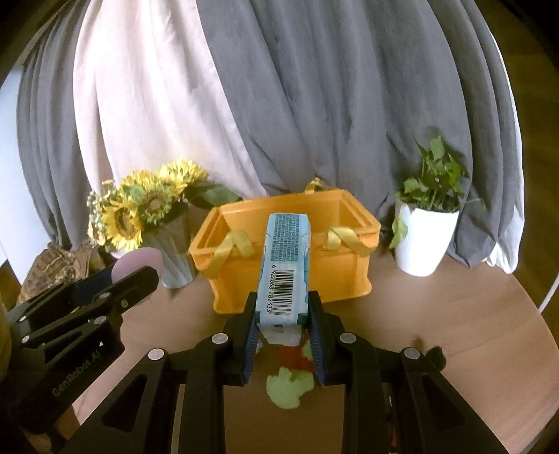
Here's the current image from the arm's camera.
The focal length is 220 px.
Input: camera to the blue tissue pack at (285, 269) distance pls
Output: 10.4 cm
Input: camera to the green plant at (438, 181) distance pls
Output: 29.5 cm
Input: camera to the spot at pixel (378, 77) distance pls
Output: 28.9 cm
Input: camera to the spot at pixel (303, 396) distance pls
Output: 22.4 cm
